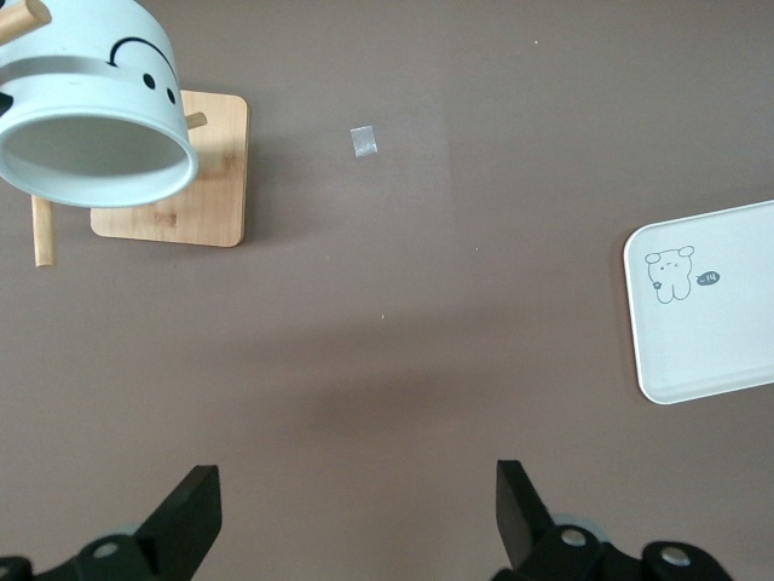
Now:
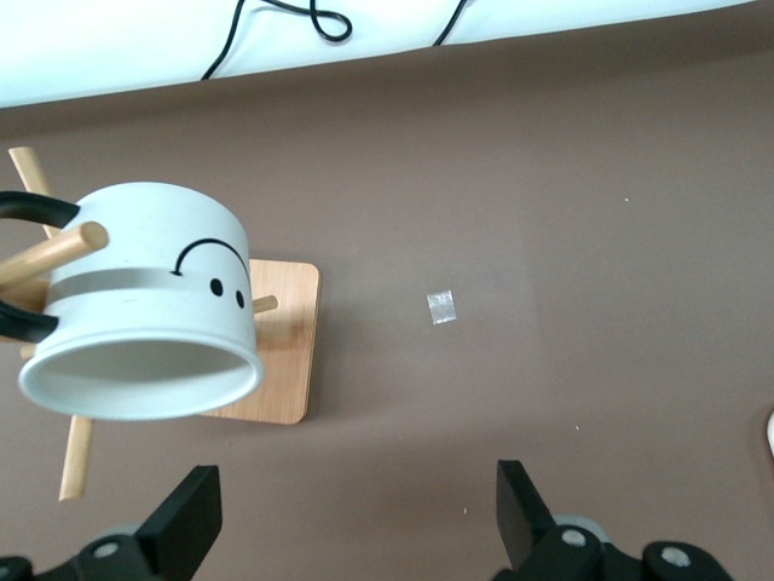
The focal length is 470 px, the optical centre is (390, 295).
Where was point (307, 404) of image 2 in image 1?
[243, 230]
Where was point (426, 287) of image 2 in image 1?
[349, 122]
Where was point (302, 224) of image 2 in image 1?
[228, 55]
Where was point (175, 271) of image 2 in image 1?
[111, 62]
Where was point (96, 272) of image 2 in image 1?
[39, 58]
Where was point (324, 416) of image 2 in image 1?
[259, 240]
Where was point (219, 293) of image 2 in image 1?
[152, 87]
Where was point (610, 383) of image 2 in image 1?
[505, 211]
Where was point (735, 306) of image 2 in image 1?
[615, 146]
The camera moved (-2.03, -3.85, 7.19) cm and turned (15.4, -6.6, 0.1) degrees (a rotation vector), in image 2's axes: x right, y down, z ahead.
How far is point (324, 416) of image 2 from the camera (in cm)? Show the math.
In image 1: (259, 240)
Lens distortion: small
With the camera's turn undone = (259, 240) rotated by (-15.4, 6.6, -0.1) degrees = (316, 367)
Shift in y = 367 − 416 = -49 px
Pixels from centre = 367 − 295 = 72 px
Depth = (focal length × move down − pixels from centre × move ahead) ÷ shift = (470 × (-3.85) − 72 × 7.19) ÷ (-49) = (-1809.5 − 517.68) ÷ (-49) = -2327.18 ÷ (-49) = 47.5 cm
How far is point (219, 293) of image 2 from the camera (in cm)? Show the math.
In image 1: (152, 87)
Lens distortion: small
With the camera's turn undone = (152, 87) rotated by (-15.4, 6.6, -0.1) degrees = (231, 231)
Shift in y = 231 − 293 = -62 px
Pixels from centre = 231 − 295 = -64 px
Depth = (focal length × move down − pixels from centre × move ahead) ÷ shift = (470 × (-3.85) − (-64) × 7.19) ÷ (-62) = (-1809.5 − (-460.16)) ÷ (-62) = -1349.34 ÷ (-62) = 21.8 cm
